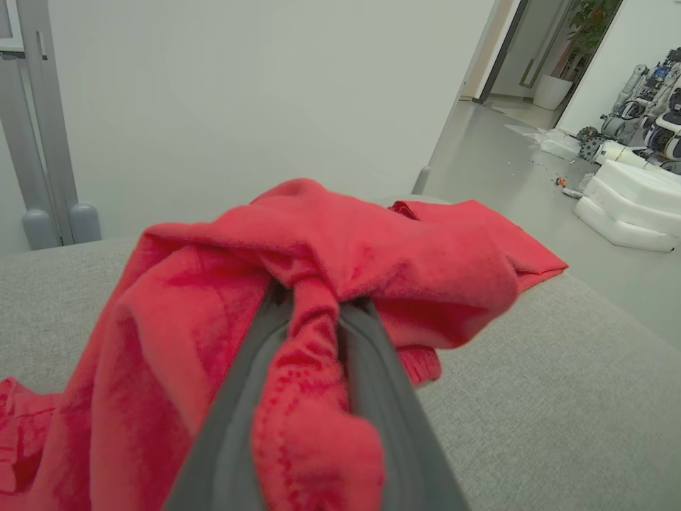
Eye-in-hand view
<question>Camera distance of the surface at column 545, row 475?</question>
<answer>Roughly 25.8 centimeters.</answer>
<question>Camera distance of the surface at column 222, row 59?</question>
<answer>Roughly 55.5 centimeters.</answer>
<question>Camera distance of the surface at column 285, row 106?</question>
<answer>Roughly 68.6 centimeters.</answer>
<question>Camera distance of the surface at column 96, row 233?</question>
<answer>Roughly 58.9 centimeters.</answer>
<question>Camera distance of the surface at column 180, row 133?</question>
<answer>Roughly 58.4 centimeters.</answer>
